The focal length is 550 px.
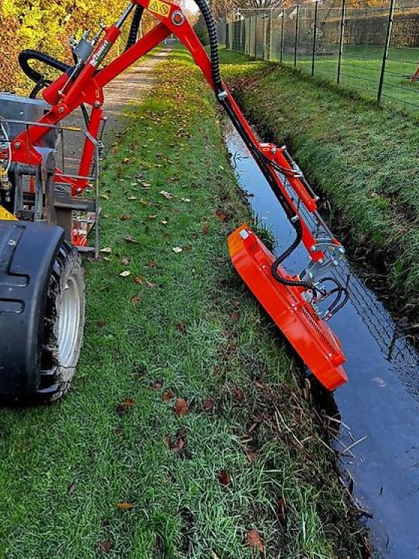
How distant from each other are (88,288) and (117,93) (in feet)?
40.5

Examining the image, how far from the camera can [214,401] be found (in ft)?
11.9

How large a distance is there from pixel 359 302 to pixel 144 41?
335cm

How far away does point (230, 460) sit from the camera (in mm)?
3164

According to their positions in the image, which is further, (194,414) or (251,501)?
(194,414)

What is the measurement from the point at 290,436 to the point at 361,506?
0.61 m

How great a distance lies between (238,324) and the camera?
4568 millimetres

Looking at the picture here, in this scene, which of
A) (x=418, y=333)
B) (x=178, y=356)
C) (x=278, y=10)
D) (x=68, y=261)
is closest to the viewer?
(x=68, y=261)

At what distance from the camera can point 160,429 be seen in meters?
3.32

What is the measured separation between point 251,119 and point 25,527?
1349 centimetres

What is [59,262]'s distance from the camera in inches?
122

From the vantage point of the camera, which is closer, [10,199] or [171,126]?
[10,199]

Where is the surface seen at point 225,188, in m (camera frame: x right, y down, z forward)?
(0.24, -1.33, 8.05)

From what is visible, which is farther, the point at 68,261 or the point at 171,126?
the point at 171,126

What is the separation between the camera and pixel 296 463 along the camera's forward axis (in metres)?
3.34

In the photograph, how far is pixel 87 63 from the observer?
4.30 meters

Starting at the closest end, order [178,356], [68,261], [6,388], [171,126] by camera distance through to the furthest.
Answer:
[6,388], [68,261], [178,356], [171,126]

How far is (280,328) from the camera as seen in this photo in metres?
4.26

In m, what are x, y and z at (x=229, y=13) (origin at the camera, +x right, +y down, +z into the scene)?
(1.74, -23.23, 48.46)

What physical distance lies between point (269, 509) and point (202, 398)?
0.89m

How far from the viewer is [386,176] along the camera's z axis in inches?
297

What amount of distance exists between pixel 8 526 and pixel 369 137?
8.18 m

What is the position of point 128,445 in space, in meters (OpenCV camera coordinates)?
(-0.47, 0.96, 3.20)
